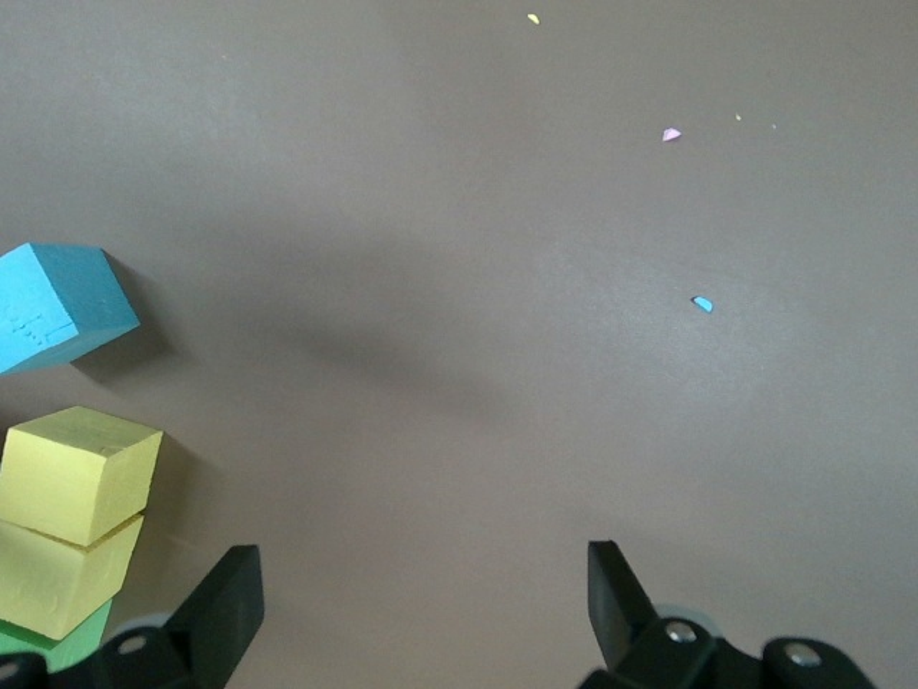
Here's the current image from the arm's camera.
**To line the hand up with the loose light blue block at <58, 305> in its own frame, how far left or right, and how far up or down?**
left: 22.3 cm / up: 6.5 cm

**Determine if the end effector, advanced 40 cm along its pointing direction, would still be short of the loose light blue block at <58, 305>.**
no

